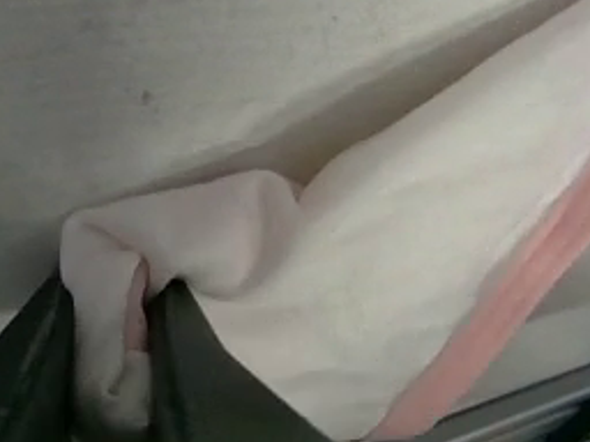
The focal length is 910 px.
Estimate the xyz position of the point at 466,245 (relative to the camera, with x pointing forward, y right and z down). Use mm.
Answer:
(172, 31, 4)

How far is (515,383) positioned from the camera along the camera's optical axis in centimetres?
34.2

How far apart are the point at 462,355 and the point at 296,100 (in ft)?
0.25

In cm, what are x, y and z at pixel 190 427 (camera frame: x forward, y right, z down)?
(8.5, -1.0, 1.9)

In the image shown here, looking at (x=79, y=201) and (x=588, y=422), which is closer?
(x=79, y=201)

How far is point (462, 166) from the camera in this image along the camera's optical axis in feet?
0.53

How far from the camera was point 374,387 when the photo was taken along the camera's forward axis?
18.6 cm

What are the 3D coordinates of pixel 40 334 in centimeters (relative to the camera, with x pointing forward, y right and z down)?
(11.0, -3.2, 1.4)

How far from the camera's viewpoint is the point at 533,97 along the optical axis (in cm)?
15.9

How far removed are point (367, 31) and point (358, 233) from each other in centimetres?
3.7

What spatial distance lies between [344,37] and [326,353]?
0.06m

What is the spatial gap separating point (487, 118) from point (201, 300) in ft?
0.18

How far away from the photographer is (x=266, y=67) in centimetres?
13.0

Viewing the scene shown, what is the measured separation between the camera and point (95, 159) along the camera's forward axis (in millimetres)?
126

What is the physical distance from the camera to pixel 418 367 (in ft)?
0.62

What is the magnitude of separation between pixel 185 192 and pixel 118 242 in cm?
1.3

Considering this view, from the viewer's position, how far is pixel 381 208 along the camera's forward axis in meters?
0.16

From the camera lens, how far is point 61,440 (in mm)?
109

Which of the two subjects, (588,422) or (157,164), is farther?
(588,422)
